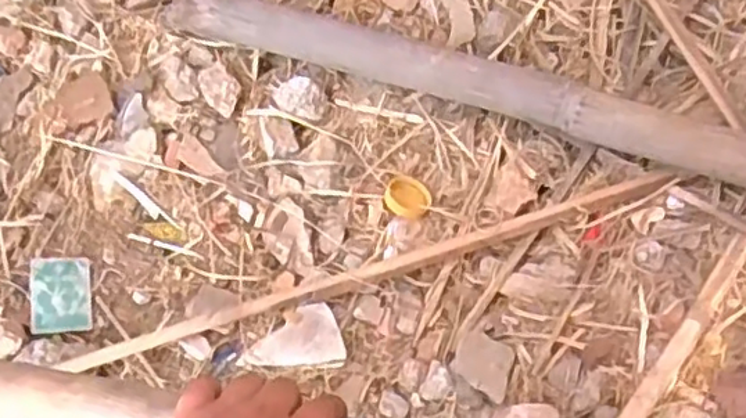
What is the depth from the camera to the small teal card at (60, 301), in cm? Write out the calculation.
Edges: (60, 257), (60, 333)
Actual size parallel to the image plane ~ 6.4 cm
Apparent size = 333 - 257 = 76 px
Focal length ~ 790 px
Depth = focal length * actual size / apparent size = 790 * 6.4 / 76 = 66.5 cm
